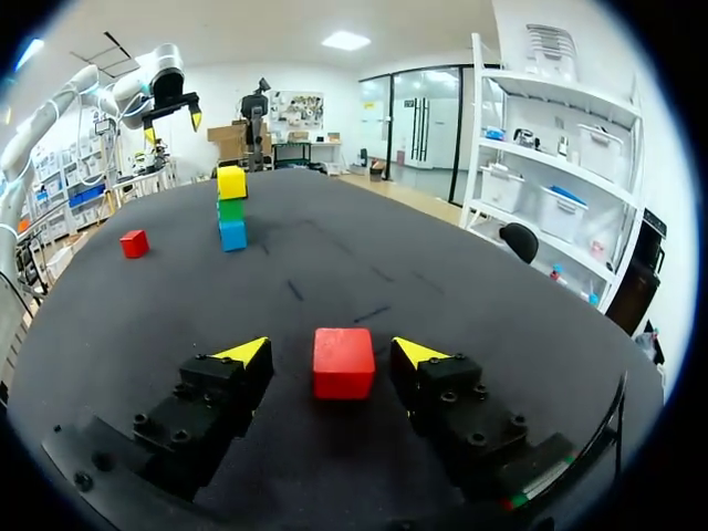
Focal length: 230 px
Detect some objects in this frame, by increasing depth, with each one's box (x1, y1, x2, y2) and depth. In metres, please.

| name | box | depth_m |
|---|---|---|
| red cube | [313, 329, 375, 400] | 0.105 |
| yellow cube | [217, 166, 247, 200] | 0.238 |
| blue cube | [219, 221, 247, 252] | 0.255 |
| green cube | [217, 199, 243, 222] | 0.258 |
| black chair | [499, 222, 539, 264] | 0.846 |
| cardboard box | [207, 124, 246, 160] | 3.230 |
| cardboard box | [261, 123, 272, 155] | 3.326 |
| bulletin board | [270, 91, 324, 129] | 3.882 |
| cardboard box | [288, 132, 309, 143] | 4.172 |

